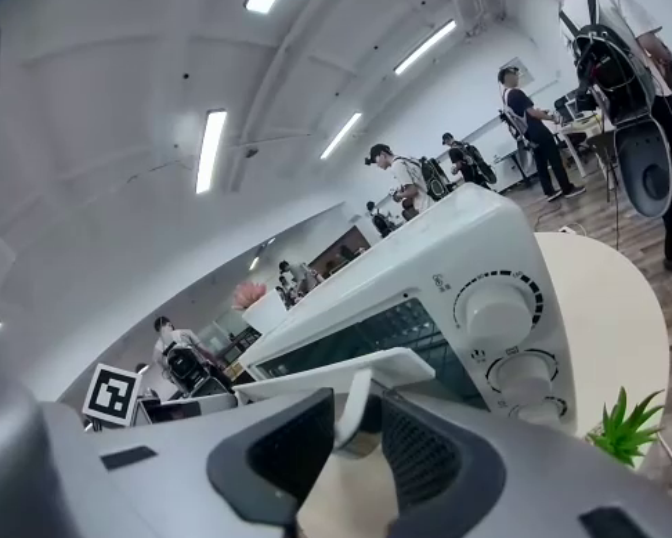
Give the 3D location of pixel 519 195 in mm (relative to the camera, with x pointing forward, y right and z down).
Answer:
(2938, 3293, -1439)

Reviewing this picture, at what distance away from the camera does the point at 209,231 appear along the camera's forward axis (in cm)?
350.2

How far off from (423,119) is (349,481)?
5.227 m

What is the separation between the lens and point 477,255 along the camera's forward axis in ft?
0.321

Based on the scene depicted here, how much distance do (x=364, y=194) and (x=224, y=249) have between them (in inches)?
140.65

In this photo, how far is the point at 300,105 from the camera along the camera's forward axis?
319.8 centimetres

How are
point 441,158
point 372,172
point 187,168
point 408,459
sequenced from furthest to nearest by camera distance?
point 372,172 > point 441,158 > point 187,168 > point 408,459

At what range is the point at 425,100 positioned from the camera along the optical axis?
3495 mm

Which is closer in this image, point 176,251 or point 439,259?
point 439,259

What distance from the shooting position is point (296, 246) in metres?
5.618

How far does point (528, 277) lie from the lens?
8.6cm

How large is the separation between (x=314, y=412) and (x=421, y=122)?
203.31 inches

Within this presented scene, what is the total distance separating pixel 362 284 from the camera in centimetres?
14.8

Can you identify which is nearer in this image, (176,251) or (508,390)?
(508,390)

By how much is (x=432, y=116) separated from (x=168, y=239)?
5377 millimetres

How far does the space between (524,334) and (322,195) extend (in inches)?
224.45

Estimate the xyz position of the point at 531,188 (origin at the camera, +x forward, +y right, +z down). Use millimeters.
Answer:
(2745, 3440, -1549)

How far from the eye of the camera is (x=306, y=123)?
147.57 inches

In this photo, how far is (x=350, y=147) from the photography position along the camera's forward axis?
16.203 ft

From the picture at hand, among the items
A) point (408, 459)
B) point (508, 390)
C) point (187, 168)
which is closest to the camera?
point (408, 459)

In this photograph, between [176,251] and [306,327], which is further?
[176,251]

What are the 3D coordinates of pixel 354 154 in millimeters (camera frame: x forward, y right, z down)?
(4955, 421, -2888)

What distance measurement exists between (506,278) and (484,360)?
66 mm
